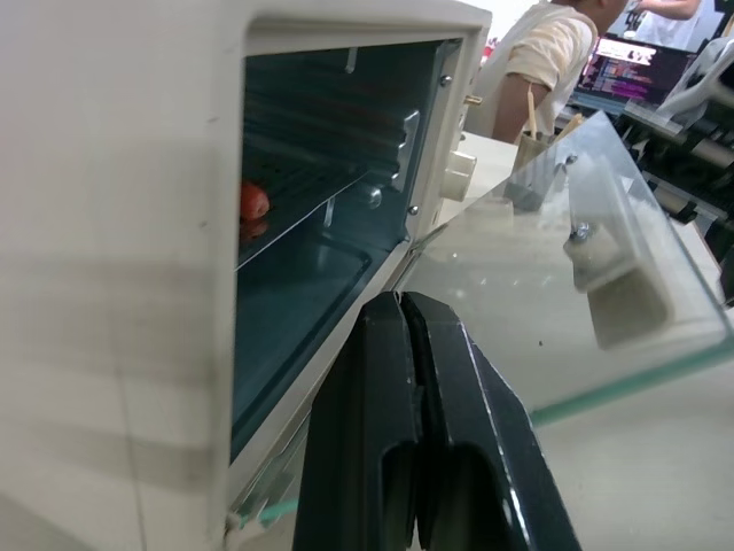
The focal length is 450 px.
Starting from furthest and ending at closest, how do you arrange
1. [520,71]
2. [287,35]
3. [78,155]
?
[520,71]
[287,35]
[78,155]

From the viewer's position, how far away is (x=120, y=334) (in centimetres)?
9.5

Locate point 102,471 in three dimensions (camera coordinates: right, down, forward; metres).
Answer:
(-0.071, 0.052, 0.119)

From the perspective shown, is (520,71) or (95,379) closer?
(95,379)

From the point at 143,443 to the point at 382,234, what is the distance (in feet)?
0.94

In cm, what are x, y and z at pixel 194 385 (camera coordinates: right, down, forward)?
(-3.7, 2.3, 9.6)

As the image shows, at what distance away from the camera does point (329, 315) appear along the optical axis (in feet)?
0.98

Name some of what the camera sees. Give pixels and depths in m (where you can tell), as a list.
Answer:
- red sausage (252, 202)
- person (549, 57): 0.995 m

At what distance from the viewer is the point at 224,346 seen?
0.09m

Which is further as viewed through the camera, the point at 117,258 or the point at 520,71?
the point at 520,71

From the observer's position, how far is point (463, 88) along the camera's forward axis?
0.30m

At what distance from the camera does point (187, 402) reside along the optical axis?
99 mm

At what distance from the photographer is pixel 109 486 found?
12.2 centimetres

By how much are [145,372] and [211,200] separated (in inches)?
1.74

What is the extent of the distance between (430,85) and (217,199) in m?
0.27

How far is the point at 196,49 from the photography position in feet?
0.23

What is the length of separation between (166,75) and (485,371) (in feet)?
0.22

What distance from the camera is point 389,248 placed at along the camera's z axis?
37.3cm
